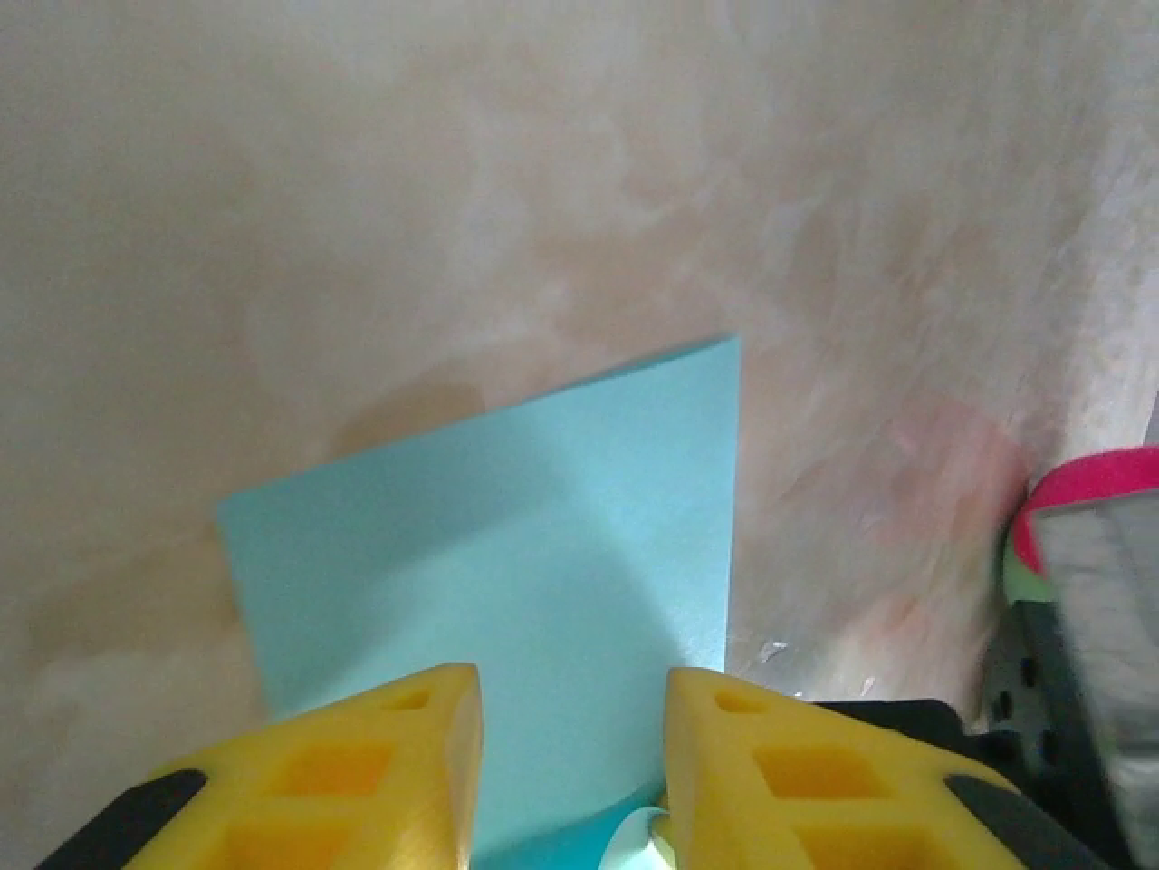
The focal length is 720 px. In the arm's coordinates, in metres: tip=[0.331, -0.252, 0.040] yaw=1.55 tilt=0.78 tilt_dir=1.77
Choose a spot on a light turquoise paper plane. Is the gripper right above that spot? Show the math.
Light turquoise paper plane: at (540, 542)
Going straight down, the gripper lands at: (461, 626)
Offset right in the image ≈ 0.016 m
Offset up in the image ≈ 0.009 m
Image right, in the arm's axes = (cos(yaw), sin(yaw)) = (cos(1.55), sin(1.55)) = (0.021, 1.000)
Image up, in the arm's axes = (-sin(yaw), cos(yaw)) = (-1.000, 0.021)
Move = offset right · image right + offset up · image up = 0.016 · (0.021, 1.000) + 0.009 · (-1.000, 0.021) = (-0.009, 0.016) m
Goal = tip + move = (0.331, -0.252) + (-0.009, 0.016) = (0.322, -0.236) m
Distance to move = √((-0.009)² + 0.016²) = 0.018 m
Lined up (within 0.02 m)? 0.018 < 0.02, so yes
